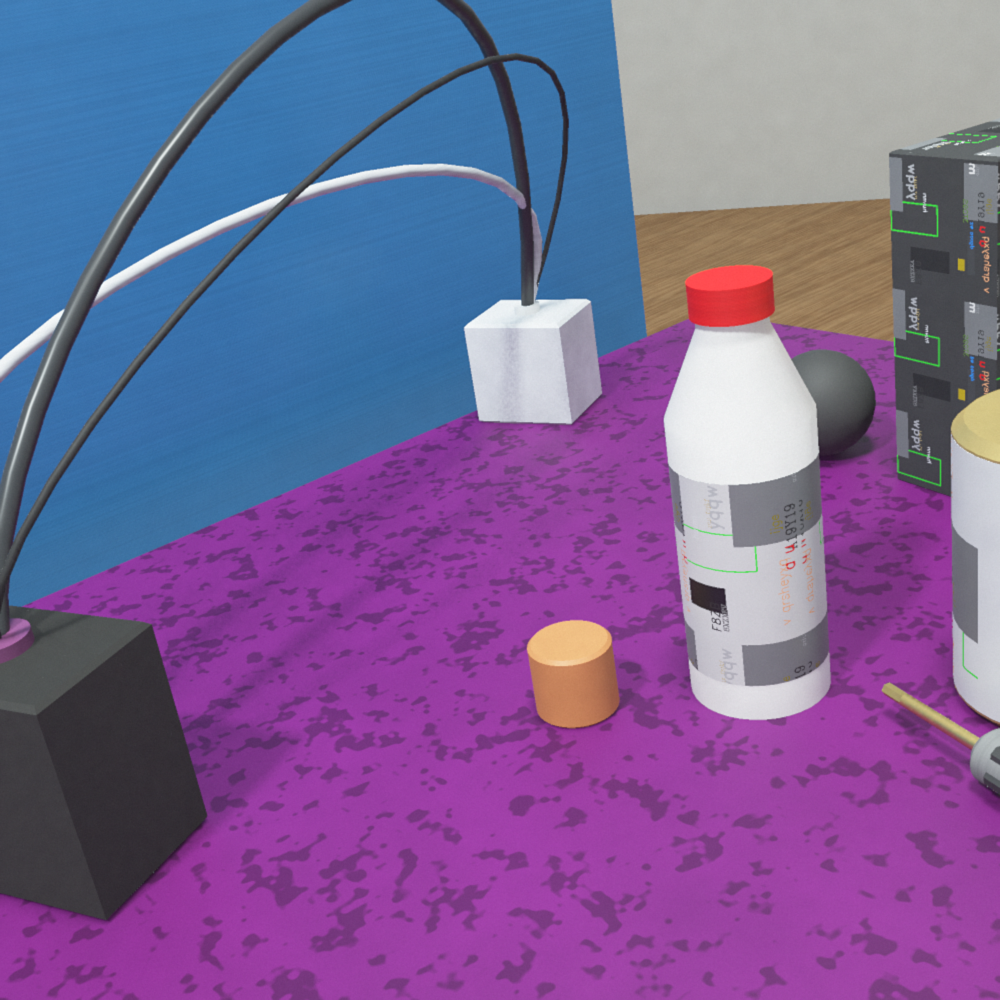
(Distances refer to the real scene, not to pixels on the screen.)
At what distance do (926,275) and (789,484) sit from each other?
202mm

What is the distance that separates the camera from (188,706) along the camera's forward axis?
57.2 cm

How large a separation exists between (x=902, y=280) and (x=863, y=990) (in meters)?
0.361

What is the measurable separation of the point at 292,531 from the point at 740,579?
12.62 inches

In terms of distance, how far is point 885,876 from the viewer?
0.415 meters

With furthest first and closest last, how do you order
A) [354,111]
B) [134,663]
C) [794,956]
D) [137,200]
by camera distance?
[354,111] → [137,200] → [134,663] → [794,956]

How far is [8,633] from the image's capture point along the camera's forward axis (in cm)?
45.4

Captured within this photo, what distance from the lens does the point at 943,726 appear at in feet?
1.512

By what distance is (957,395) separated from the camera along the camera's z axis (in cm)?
62.1

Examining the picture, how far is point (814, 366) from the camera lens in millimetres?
687

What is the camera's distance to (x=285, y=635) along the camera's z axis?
618mm

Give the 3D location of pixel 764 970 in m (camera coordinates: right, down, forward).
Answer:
(0.077, 0.138, 0.387)

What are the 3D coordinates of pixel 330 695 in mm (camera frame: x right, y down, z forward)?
(-72, 83, 563)

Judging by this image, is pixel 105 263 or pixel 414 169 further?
pixel 414 169

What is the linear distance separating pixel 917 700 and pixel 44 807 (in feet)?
0.999

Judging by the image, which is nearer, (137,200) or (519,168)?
(137,200)

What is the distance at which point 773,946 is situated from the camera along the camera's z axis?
1.295 ft

